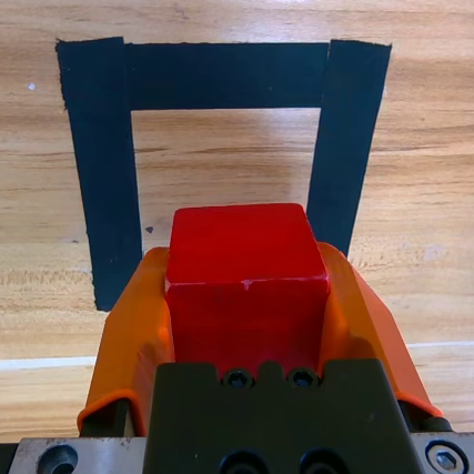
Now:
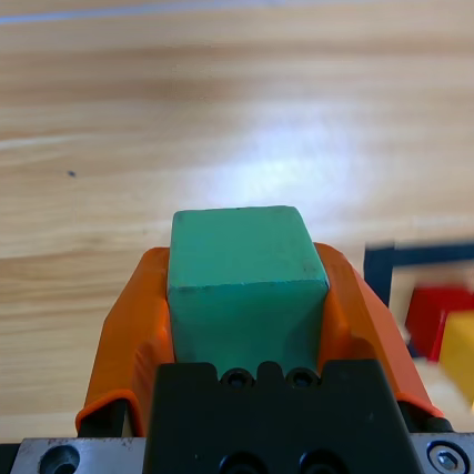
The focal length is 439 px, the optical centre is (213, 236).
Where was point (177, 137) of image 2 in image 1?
out of view
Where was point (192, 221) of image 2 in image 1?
moved
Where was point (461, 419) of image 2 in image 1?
hidden
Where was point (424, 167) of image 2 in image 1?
out of view
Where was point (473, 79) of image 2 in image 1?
out of view
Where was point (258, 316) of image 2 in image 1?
moved
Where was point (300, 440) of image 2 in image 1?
on the gripper
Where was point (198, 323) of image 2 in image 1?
moved
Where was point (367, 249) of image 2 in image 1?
[63, 53]
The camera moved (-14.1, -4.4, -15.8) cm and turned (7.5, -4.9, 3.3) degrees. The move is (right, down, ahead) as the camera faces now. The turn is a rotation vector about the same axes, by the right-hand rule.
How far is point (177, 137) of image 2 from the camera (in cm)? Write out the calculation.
In image 1: out of view, so can't triangulate
Depth by eye ≈ 26.5 cm
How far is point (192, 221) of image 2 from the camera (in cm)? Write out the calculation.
In image 1: it moved, so can't triangulate
Depth by eye ≈ 13.1 cm
